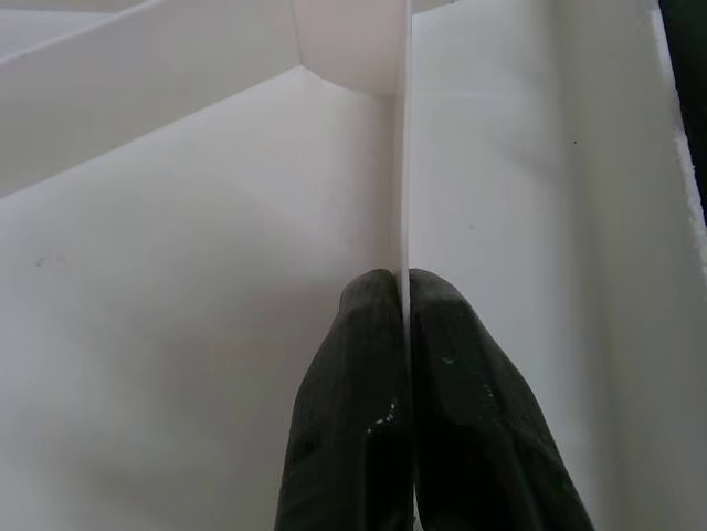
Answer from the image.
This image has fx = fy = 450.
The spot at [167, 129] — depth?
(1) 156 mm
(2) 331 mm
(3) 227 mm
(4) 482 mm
(1)
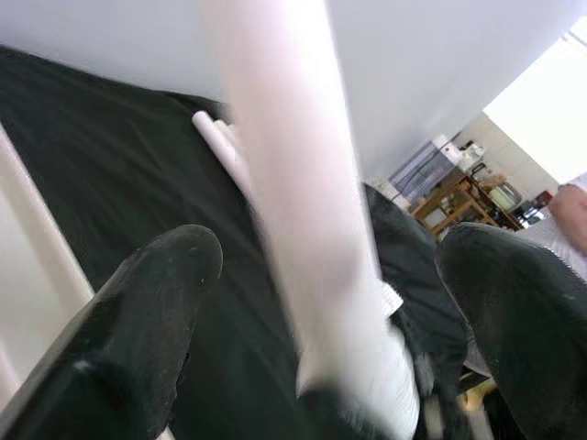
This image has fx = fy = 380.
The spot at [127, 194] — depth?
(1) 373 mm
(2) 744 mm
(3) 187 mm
(1)
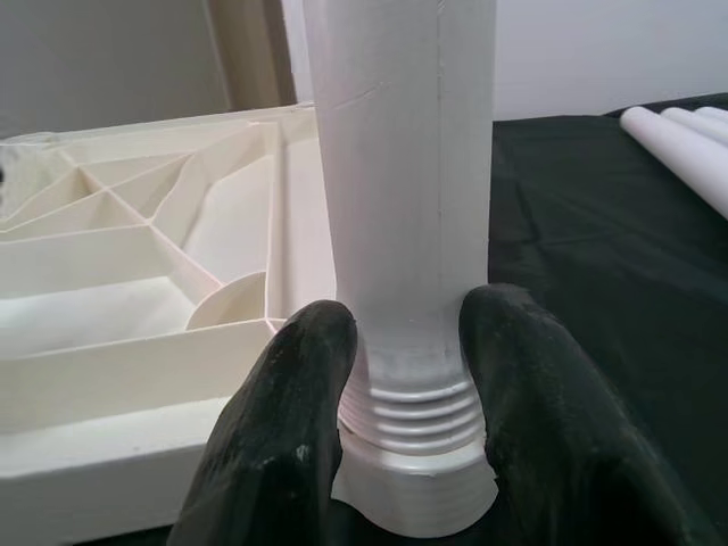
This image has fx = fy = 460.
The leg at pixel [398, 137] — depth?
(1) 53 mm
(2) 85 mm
(2)
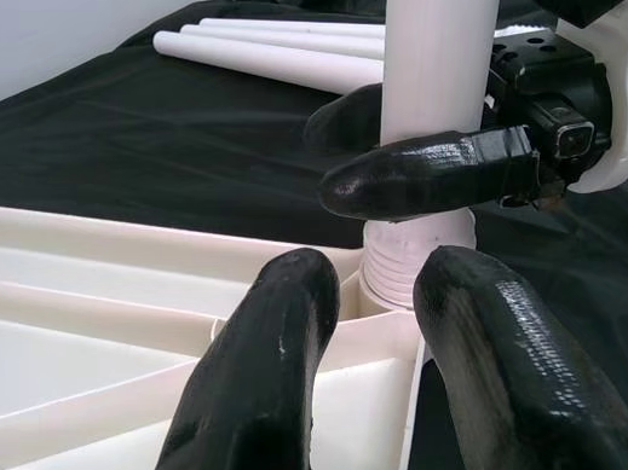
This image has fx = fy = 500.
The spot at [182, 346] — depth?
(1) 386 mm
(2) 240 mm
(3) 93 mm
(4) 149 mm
(2)
